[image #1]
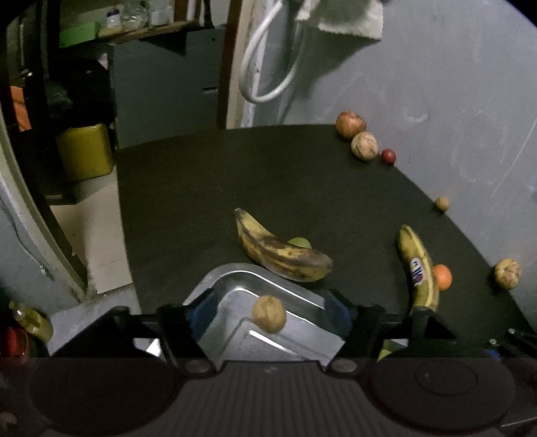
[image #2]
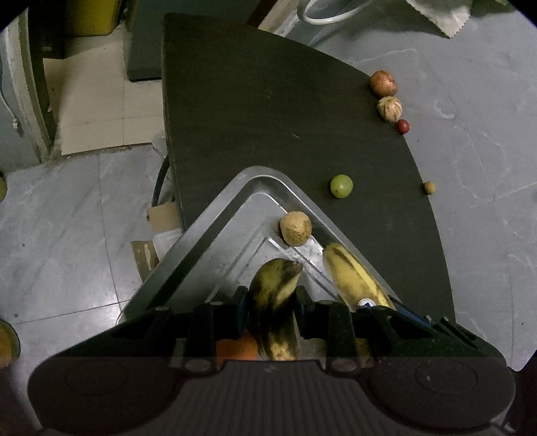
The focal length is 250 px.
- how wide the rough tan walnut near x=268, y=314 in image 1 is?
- 29mm
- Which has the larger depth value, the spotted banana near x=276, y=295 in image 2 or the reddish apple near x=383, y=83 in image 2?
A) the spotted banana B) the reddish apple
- B
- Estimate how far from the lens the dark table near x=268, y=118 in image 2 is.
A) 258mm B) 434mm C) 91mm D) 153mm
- A
